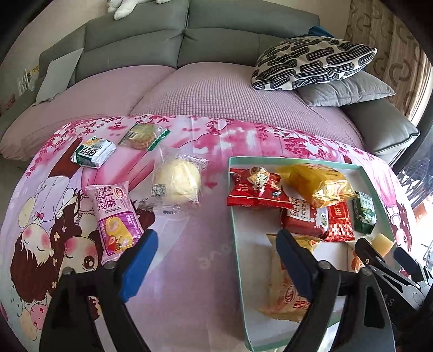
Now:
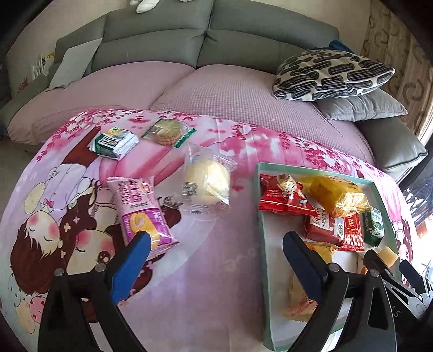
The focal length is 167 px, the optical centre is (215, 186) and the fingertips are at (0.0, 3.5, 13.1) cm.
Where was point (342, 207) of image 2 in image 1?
[321, 197]
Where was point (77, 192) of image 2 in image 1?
[63, 202]
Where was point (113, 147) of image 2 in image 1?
[91, 157]
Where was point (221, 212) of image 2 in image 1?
[193, 210]
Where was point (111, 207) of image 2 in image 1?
[93, 214]
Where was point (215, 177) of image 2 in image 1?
[182, 176]
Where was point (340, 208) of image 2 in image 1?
[318, 198]
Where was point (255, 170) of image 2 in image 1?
[227, 166]
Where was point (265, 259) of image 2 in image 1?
[236, 255]
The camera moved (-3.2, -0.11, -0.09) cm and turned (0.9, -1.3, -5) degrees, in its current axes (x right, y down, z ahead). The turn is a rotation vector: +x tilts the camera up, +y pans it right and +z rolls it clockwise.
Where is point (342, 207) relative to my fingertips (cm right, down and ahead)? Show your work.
Same point in image 1: (321, 197)
Lens distortion: too large to triangulate
Depth by eye ≈ 15.5 cm
Right of the camera ≈ 15.1 cm
Down from the camera ≈ 2.5 cm
From the fingertips = (right, down, depth) - fingertips = (15.1, 2.5, 15.5) - (0.0, 3.5, 13.1) = (15.1, -1.0, 2.4) cm
Between the fingers? no
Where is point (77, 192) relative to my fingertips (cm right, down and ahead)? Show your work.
Same point in image 1: (63, 202)
Lens distortion: too large to triangulate
Depth by eye ≈ 18.5 cm
Right of the camera ≈ -20.6 cm
Down from the camera ≈ 0.9 cm
From the fingertips = (right, down, depth) - fingertips = (-20.6, 0.9, 18.5) - (0.0, 3.5, 13.1) = (-20.6, -2.6, 5.4) cm
Between the fingers? no
